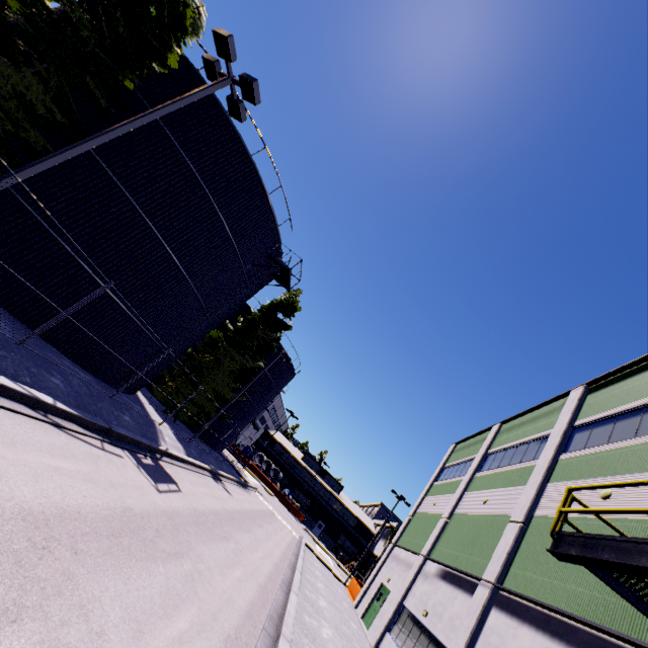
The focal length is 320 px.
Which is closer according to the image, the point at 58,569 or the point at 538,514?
the point at 58,569

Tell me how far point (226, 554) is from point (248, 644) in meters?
3.93

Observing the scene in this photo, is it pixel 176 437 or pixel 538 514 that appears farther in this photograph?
pixel 176 437

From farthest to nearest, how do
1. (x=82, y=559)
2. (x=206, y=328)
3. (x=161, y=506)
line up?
(x=206, y=328) > (x=161, y=506) > (x=82, y=559)

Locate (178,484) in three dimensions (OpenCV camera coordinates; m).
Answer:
(-5.58, 6.16, 12.45)

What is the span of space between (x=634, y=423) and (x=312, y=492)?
63.9 meters

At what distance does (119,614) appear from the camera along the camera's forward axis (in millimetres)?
4496

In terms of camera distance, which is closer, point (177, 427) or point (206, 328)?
point (206, 328)

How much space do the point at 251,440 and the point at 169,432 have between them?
204 feet

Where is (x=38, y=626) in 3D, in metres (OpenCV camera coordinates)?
(-3.00, 3.18, 3.41)

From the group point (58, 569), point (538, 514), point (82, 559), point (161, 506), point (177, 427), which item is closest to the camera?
point (58, 569)

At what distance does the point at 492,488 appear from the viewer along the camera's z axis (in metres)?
17.3

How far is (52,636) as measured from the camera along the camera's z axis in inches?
135

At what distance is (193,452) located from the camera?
73.4ft

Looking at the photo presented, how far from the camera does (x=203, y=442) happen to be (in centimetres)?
3111

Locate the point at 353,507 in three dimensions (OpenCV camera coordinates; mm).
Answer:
(6407, 39420, 69500)

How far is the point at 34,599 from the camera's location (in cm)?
362

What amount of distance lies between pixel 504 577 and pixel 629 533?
5.02 m

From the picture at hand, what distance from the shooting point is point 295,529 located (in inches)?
1544

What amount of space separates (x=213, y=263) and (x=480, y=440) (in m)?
22.6

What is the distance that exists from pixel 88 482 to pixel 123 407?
30.2 ft

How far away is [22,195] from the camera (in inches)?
463

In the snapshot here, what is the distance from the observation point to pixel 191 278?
16.5 metres
